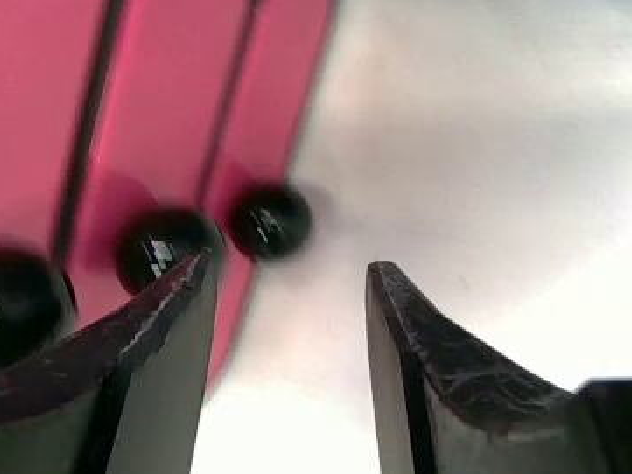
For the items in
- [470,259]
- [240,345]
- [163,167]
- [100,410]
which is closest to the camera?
[100,410]

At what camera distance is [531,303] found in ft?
0.81

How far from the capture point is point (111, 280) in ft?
0.62

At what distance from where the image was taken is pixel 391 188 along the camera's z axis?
260mm

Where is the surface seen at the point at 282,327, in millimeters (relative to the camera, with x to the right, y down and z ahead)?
(-14, 38, 290)

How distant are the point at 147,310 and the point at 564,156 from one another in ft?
0.56

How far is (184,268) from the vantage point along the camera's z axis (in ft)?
0.45

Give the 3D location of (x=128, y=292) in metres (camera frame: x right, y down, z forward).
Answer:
(-0.052, 0.016, 0.193)

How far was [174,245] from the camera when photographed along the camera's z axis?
0.19 m

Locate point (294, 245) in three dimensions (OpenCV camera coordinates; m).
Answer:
(-0.007, 0.003, 0.244)

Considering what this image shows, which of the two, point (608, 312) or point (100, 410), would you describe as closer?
point (100, 410)

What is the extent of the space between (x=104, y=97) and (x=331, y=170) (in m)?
0.12

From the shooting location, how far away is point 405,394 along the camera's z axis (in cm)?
8.1

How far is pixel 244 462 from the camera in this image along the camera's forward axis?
31.1 centimetres

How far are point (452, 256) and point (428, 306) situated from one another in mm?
143

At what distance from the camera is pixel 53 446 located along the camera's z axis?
2.40 inches

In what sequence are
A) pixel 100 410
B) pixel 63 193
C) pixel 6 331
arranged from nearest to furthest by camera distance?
pixel 100 410 → pixel 6 331 → pixel 63 193

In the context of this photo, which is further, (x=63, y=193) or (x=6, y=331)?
(x=63, y=193)

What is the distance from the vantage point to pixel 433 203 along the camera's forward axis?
25.4 cm

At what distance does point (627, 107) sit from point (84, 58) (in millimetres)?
170

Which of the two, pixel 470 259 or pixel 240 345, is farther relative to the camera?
pixel 240 345

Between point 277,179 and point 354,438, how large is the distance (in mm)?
111
